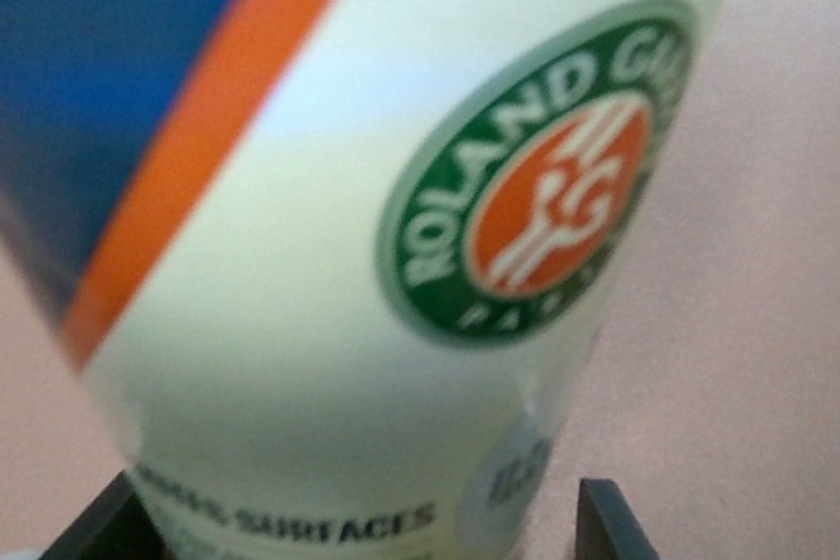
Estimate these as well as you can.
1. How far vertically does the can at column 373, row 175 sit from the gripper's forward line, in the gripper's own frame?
7.8 cm up in the wrist view.
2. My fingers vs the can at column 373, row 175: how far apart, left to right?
Maybe 0.7 cm to the right.
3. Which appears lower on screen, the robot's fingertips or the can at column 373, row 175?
The robot's fingertips are lower in the photo.
